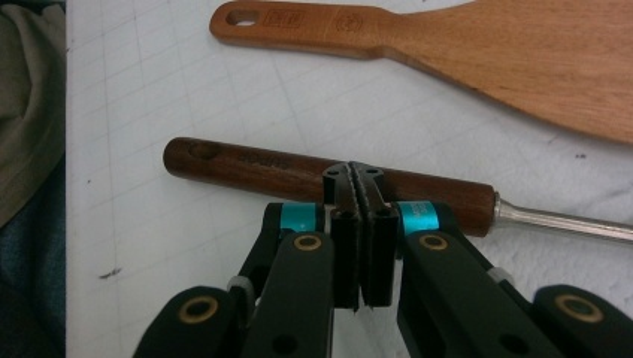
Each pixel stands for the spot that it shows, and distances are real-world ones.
d(the spot at pixel <550, 94>, the spot at pixel <488, 114>) = 20 mm
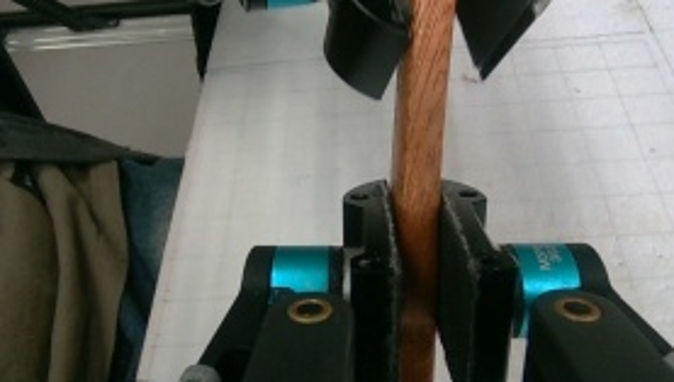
d(the spot at pixel <176, 120>, the spot at pixel <427, 246>) = 1209 mm
